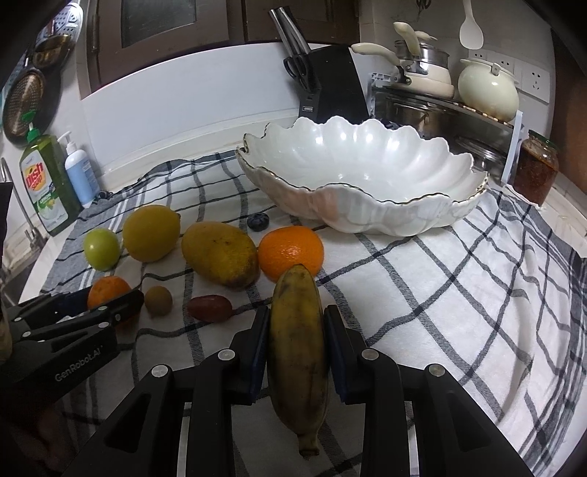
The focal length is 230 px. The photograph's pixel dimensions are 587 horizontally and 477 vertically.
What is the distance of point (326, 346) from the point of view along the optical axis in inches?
3.88

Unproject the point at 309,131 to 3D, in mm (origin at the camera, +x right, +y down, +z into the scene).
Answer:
(20, -191, 321)

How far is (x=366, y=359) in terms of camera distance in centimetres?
7.2

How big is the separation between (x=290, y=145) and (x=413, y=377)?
32.0 cm

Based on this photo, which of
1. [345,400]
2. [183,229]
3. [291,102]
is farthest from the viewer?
[291,102]

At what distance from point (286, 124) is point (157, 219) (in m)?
0.443

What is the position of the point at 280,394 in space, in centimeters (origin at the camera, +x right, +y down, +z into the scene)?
(-0.7, 6.0, 8.2)

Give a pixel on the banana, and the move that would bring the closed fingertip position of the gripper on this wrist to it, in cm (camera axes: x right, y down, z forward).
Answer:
(296,341), offset (-0.1, 0.2, -3.5)

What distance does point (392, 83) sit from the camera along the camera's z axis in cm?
42.6

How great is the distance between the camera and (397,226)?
15.8cm

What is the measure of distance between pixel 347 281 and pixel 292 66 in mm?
465

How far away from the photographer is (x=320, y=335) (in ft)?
0.326

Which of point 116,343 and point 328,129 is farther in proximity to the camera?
point 328,129

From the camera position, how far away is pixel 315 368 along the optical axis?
87mm

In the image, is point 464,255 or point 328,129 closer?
point 464,255

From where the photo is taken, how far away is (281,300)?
4.41 inches

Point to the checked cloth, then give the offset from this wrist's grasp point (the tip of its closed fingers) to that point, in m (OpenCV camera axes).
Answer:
[458,293], offset (0.132, -0.003, 0.021)

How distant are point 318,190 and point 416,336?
11.8 centimetres

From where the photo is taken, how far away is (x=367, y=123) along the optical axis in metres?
0.323
